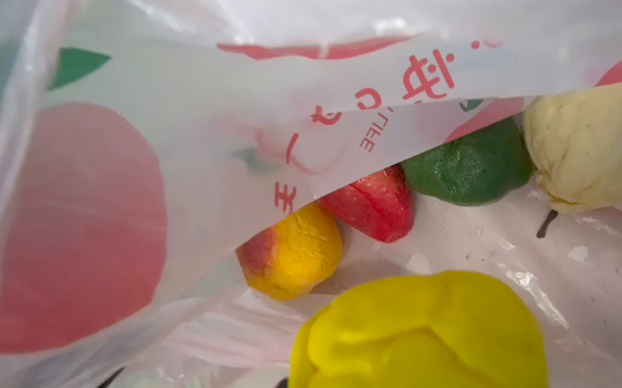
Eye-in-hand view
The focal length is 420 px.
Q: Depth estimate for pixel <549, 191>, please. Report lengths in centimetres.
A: approximately 20.6 cm
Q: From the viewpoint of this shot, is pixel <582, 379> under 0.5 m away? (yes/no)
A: yes
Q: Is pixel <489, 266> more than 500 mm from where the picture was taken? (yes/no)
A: no
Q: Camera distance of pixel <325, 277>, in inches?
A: approximately 11.2 in
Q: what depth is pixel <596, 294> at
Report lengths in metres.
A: approximately 0.217 m
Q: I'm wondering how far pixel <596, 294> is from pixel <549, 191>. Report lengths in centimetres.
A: approximately 6.6 cm
